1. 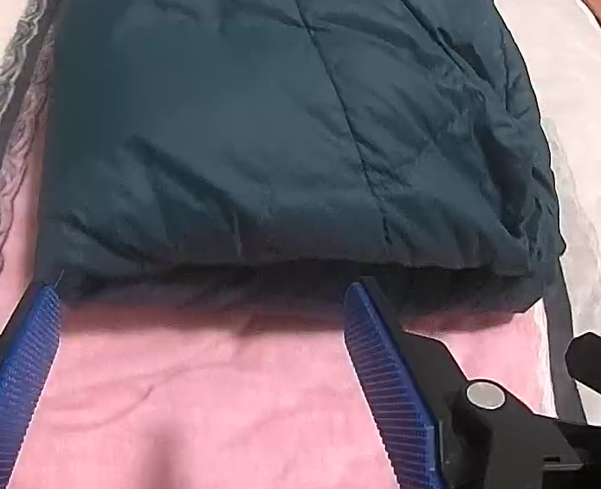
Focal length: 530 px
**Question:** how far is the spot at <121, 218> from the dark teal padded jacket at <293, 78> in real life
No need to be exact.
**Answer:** ~8 cm

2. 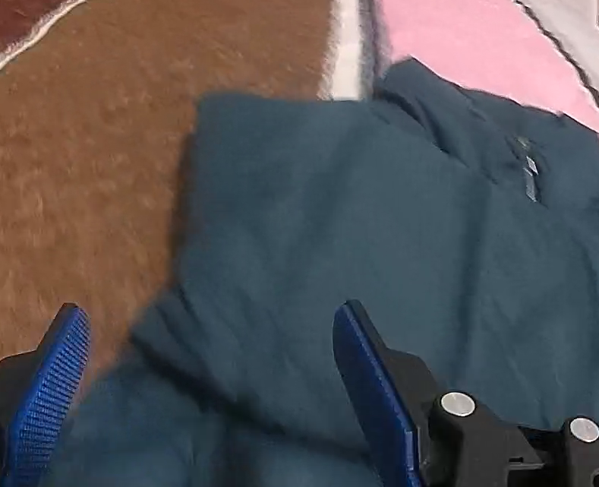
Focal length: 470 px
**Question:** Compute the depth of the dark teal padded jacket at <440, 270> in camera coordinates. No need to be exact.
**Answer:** ~25 cm

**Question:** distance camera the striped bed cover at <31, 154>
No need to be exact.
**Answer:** ~27 cm

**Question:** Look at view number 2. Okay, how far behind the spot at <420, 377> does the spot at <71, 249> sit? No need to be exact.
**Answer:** ~14 cm

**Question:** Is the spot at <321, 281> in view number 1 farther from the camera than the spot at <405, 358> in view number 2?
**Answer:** yep

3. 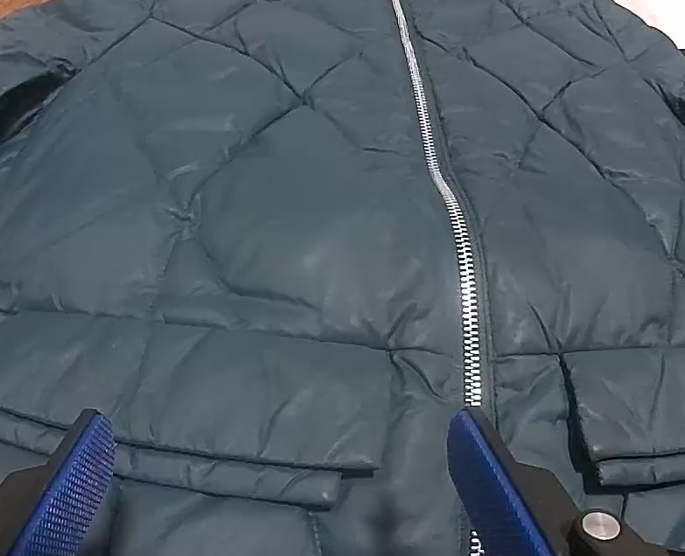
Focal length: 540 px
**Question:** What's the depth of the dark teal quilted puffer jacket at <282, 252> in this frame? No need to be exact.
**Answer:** ~20 cm

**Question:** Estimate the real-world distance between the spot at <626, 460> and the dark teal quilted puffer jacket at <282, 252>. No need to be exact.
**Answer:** ~14 cm

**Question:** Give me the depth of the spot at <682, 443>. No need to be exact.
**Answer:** ~16 cm

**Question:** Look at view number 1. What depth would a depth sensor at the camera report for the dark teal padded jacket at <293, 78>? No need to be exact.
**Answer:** ~20 cm

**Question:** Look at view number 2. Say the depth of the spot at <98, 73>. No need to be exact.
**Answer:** ~33 cm

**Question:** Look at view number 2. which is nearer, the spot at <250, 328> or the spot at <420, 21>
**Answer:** the spot at <250, 328>

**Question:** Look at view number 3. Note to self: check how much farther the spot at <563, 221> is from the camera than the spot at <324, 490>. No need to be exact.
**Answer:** ~7 cm

